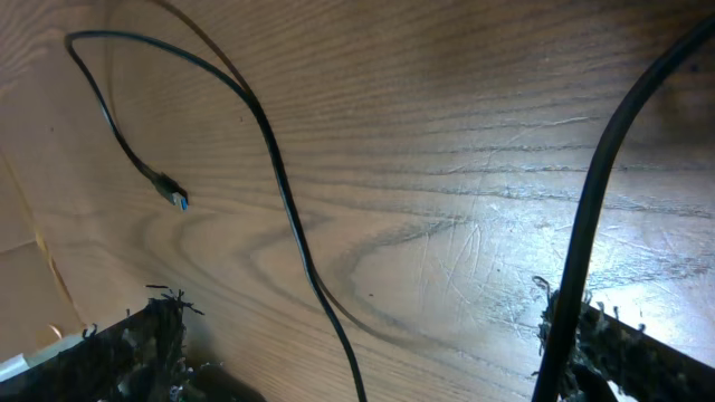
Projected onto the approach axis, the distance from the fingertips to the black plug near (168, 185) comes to 22.0 centimetres.
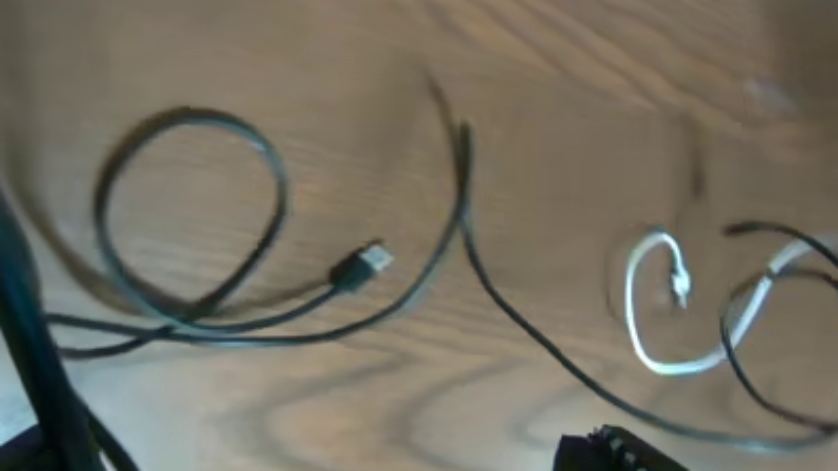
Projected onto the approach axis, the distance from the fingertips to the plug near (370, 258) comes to 25.0 centimetres.
